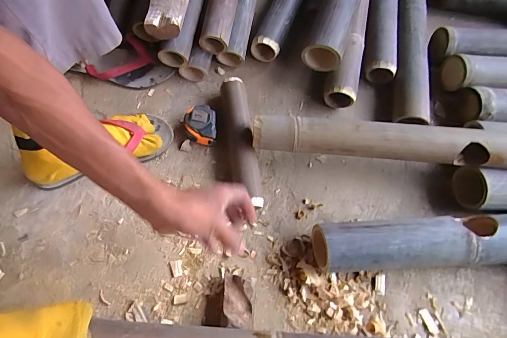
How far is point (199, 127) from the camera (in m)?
0.605
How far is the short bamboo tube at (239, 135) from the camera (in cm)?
60.7
